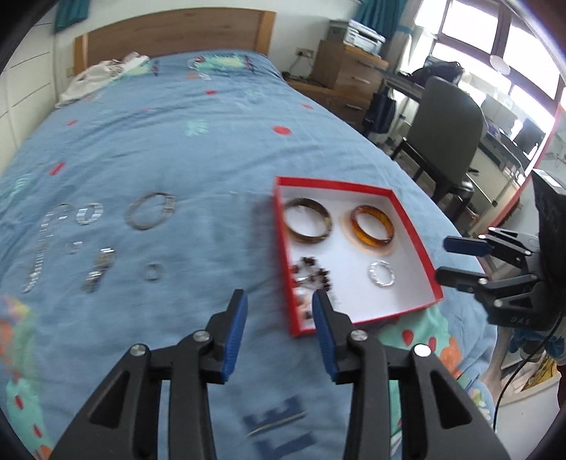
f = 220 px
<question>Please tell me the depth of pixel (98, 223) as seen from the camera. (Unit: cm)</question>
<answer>I'd say 22.5cm.</answer>
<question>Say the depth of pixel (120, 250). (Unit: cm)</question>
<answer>Somewhere near 21.5cm.</answer>
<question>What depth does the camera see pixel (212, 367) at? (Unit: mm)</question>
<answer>It's roughly 65mm from the lens.</answer>
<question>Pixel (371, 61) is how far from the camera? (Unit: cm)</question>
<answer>120.0cm from the camera.</answer>
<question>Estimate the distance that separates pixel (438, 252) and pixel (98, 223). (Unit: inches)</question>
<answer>About 21.4in.</answer>
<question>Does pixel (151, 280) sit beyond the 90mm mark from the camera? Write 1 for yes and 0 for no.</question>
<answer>1</answer>
